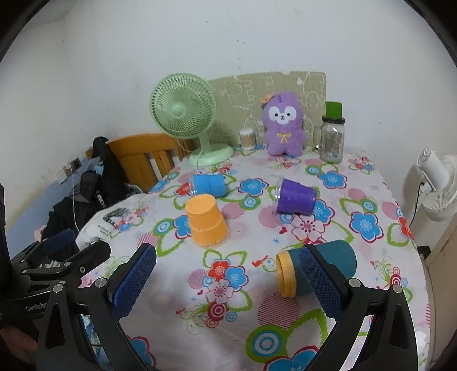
If the green fan were perfectly sharp in this shot, would any blur on the orange cup at x=207, y=223 come from it being in front of the focus or behind the focus? in front of the focus
Using the usual image convention with the origin at the top-left corner, which has a smaller row index: the purple plastic cup at x=292, y=196 or the green fan? the green fan
Looking from the bottom of the picture upward, is the purple plastic cup at x=292, y=196 seen earlier than the green fan? yes
For which would a laser rangefinder at the camera measure a longer light flight time: the orange cup at x=207, y=223 or the green fan? the green fan
If the picture were rotated 90 degrees to the left, would the purple plastic cup at x=292, y=196 sit above or below the green fan? above
